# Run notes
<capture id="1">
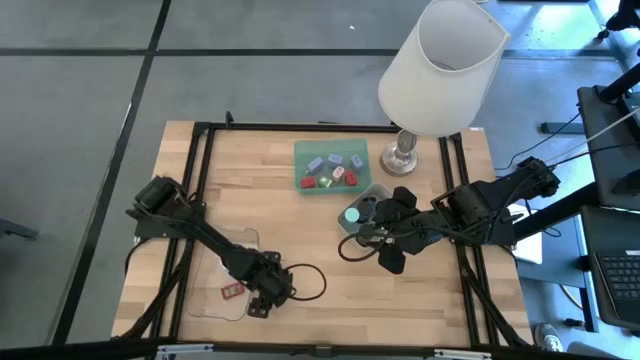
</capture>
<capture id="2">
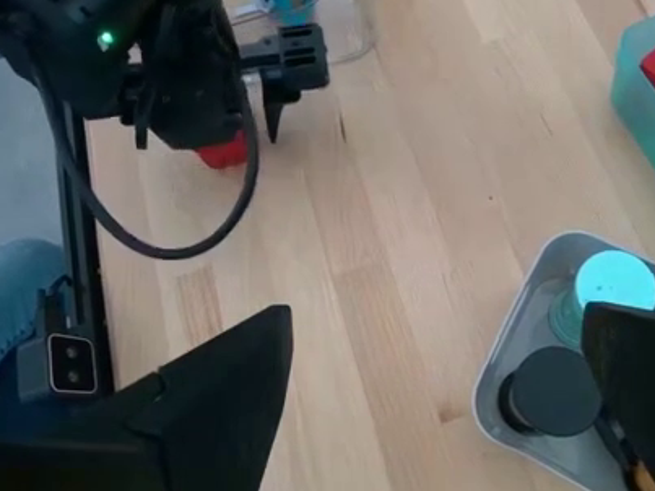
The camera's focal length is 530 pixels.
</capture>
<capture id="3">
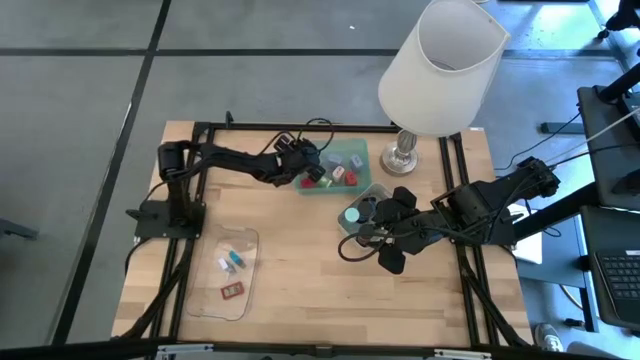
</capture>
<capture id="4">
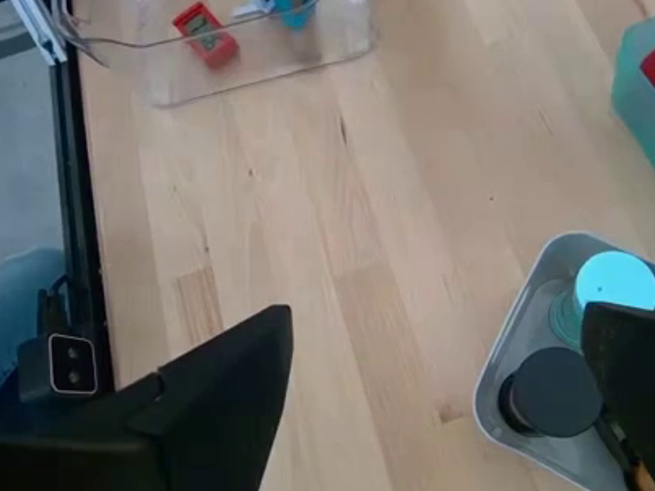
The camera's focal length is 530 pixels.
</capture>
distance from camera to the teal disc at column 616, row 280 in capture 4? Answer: 27.7cm
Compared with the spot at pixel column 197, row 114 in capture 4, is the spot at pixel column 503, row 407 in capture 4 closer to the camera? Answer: yes
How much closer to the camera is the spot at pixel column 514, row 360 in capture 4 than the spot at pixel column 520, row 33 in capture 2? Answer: 8.6cm
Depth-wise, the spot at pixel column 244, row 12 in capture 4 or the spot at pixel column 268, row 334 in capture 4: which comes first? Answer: the spot at pixel column 268, row 334 in capture 4
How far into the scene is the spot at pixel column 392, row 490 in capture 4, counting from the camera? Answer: 36.6cm
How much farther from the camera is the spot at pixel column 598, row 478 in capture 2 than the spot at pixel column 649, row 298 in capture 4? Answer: 6.6cm
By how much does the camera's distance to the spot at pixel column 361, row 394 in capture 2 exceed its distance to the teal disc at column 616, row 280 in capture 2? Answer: 11.4cm
